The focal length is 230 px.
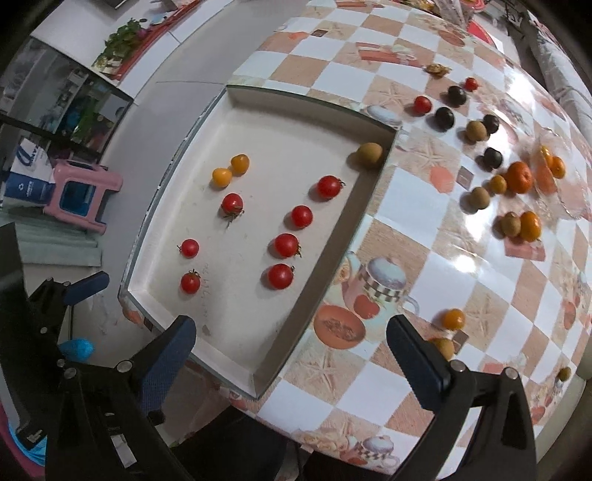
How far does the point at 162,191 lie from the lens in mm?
230

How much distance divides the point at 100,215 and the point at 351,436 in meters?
1.629

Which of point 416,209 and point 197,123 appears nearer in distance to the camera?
point 416,209

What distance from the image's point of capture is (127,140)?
3.578 feet

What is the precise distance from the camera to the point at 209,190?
0.246m

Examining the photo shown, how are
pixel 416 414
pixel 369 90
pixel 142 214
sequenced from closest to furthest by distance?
pixel 416 414
pixel 369 90
pixel 142 214

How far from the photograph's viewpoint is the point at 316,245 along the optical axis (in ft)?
0.709

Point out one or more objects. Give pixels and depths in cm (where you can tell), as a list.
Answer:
- white tray [333, 236]: 21.4 cm
- green-brown kiwi [370, 153]: 19.1 cm
- small yellow fruit [453, 319]: 17.0 cm
- pink stool [81, 199]
- clear glass dish [566, 192]

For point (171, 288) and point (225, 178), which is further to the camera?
point (171, 288)

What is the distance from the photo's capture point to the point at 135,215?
1008 millimetres

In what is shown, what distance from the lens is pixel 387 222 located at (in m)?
0.207

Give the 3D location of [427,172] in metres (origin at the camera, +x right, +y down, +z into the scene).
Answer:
(0.146, -0.085, 0.199)

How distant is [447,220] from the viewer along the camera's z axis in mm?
192

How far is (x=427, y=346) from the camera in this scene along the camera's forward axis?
0.248ft

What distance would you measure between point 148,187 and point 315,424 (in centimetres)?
123.7

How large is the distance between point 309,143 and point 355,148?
4.9 cm

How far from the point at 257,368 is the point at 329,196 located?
19.0 centimetres

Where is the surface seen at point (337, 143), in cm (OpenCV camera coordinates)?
(5.0, -11.6, 21.9)
